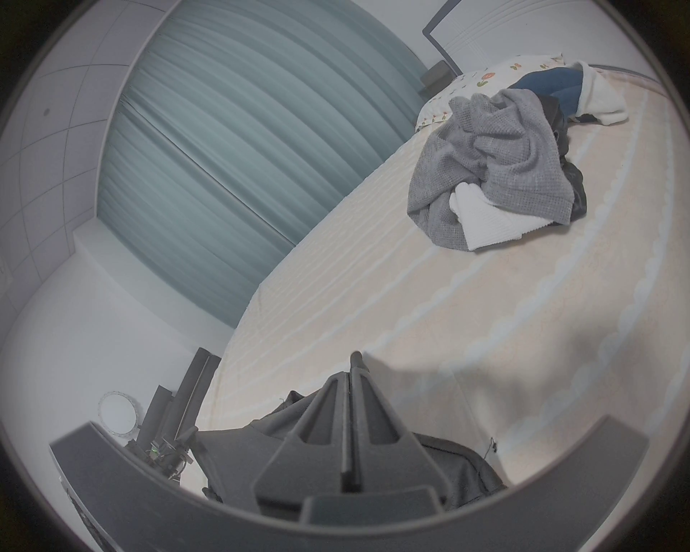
The depth of the surface at (x=426, y=357) is 17.0 cm.
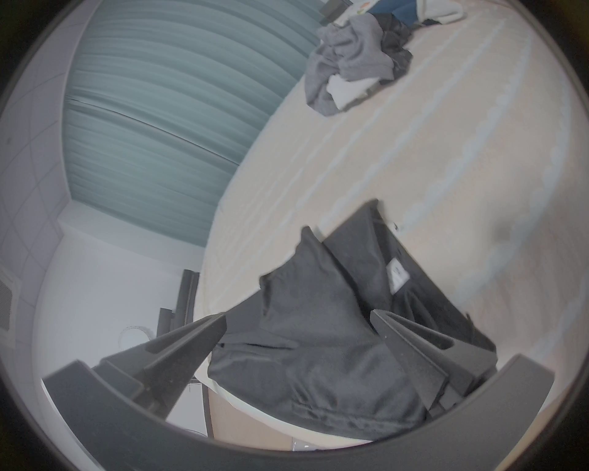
The depth of the surface at (x=340, y=96) is 23.2 cm.
